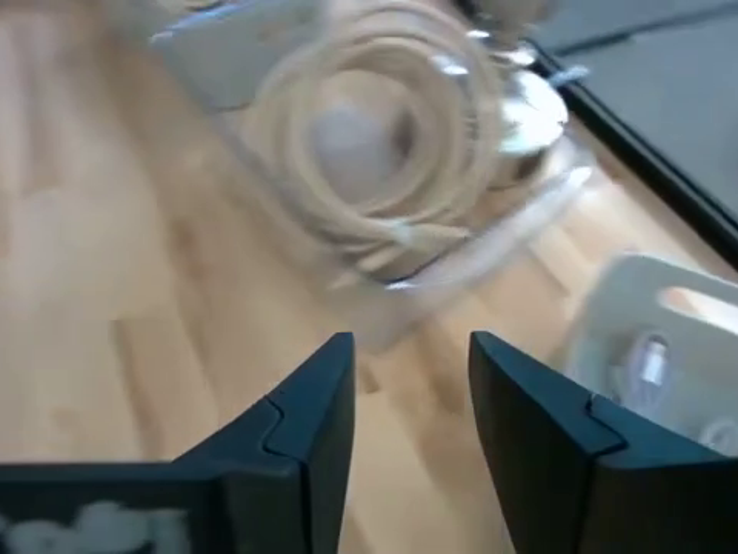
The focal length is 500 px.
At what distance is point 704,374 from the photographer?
0.298 meters

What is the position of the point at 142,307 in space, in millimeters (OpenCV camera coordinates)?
(-140, 19, 311)

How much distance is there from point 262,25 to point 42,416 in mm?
298

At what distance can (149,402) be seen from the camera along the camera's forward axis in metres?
0.279

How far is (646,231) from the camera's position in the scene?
36.6 centimetres

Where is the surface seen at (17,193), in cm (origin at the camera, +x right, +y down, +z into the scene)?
(-24.9, -5.9, 35.5)

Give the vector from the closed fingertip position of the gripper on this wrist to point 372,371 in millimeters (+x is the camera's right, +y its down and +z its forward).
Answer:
(-9, 38, 187)

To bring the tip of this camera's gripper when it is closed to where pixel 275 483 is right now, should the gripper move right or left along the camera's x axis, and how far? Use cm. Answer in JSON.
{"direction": "left", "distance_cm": 2.1}

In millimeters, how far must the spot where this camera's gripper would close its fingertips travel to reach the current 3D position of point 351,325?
204

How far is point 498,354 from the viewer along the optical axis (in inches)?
3.82

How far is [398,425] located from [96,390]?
0.560ft

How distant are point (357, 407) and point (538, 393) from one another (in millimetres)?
215

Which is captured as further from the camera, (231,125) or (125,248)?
(231,125)

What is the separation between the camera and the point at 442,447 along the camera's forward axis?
27.6 centimetres

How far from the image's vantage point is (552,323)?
0.321 m

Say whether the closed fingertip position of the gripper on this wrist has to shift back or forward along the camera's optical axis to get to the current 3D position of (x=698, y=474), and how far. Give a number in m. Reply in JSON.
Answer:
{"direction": "back", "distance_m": 0.061}

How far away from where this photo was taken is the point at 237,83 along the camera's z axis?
0.398 meters

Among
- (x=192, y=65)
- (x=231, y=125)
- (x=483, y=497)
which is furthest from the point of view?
(x=231, y=125)

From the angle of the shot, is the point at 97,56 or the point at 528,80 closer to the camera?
the point at 528,80

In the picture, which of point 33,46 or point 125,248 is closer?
point 125,248

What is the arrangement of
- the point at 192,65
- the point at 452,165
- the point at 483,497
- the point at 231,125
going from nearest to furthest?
the point at 483,497
the point at 452,165
the point at 192,65
the point at 231,125

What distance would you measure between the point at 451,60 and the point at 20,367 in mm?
309

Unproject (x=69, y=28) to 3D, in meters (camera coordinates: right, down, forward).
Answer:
(-0.278, -0.231, 0.465)

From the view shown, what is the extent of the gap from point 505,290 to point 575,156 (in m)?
0.150

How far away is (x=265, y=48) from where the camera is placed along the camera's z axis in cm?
39.0

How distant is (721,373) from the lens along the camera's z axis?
29.4cm
